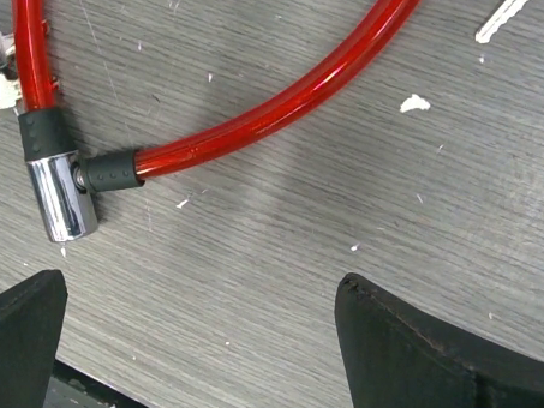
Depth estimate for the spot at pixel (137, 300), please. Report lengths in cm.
25.3

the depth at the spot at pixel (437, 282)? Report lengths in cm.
22.4

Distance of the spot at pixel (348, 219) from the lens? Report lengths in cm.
22.5

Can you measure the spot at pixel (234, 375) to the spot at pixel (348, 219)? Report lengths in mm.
97

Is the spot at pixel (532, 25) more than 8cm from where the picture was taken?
yes

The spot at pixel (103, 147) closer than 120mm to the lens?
no

